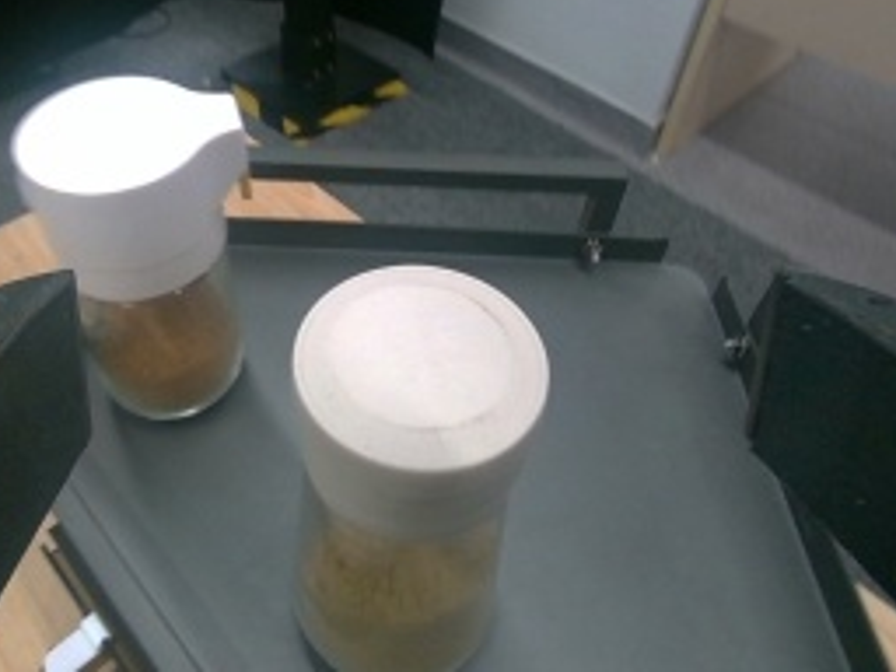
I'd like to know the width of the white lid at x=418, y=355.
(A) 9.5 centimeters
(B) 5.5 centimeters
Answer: B
